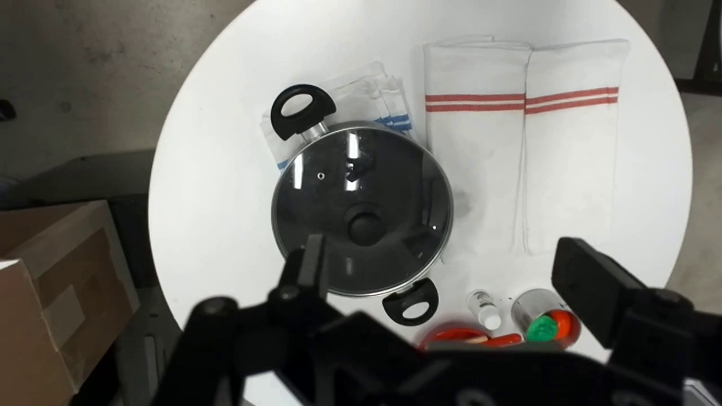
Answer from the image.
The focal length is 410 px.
the lid near x=366, y=180 width ... 243mm.
shallower of the lid near x=366, y=180 and the table near x=215, y=185 ... The lid.
